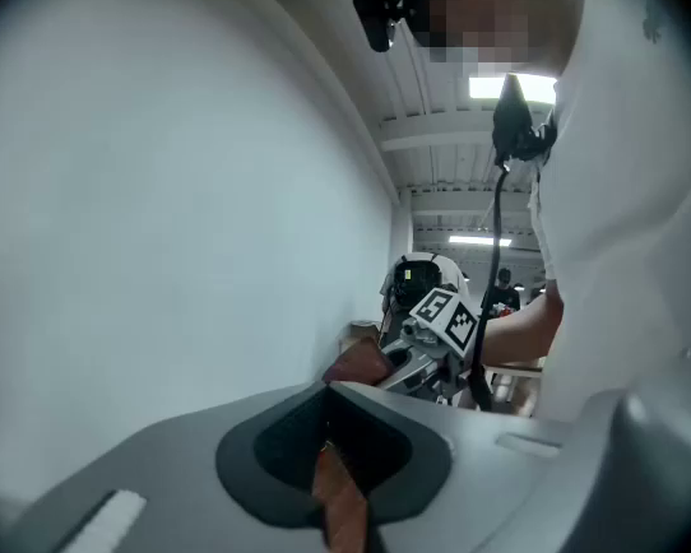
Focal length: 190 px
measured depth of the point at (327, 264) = 1.21 m.
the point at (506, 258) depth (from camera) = 3.74 m.
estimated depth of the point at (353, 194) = 1.56 m.
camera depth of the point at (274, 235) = 0.80 m.
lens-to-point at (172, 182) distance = 0.41 m.
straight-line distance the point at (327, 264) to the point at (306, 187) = 0.47 m.
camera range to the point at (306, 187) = 0.99 m.
